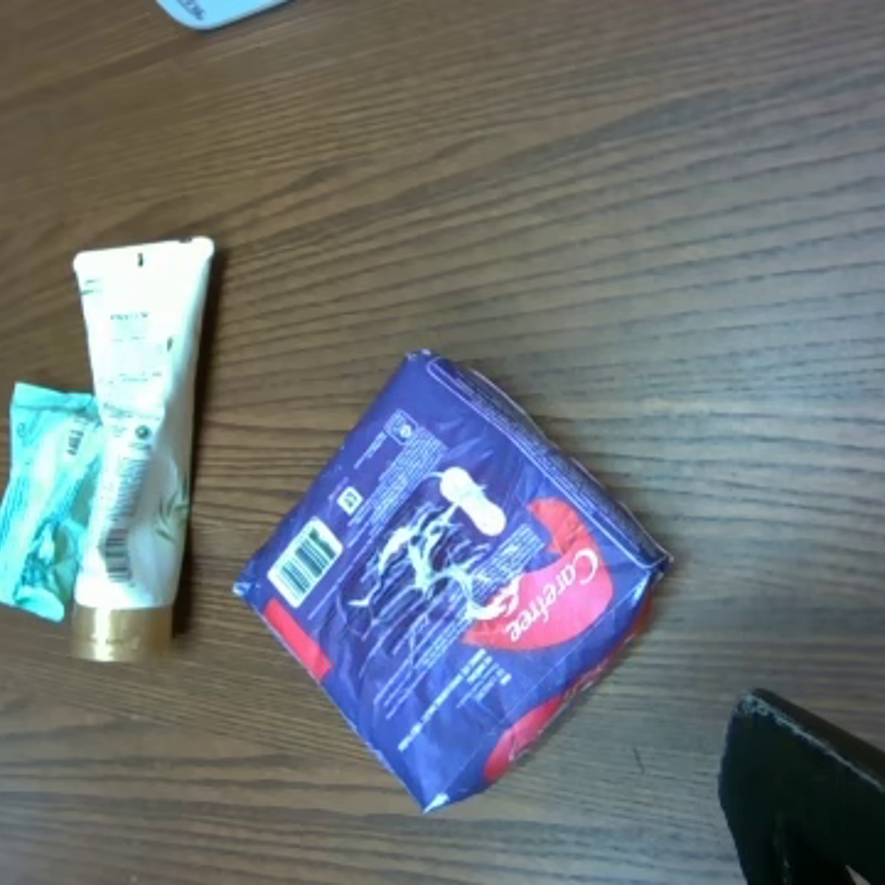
Q: Looking at the gripper, is the pale green plastic packet off to its left or its right?
A: Left
Q: How far does the hand have to reach forward to get level with the pale green plastic packet? A rough figure will do.
A: Approx. 268 millimetres
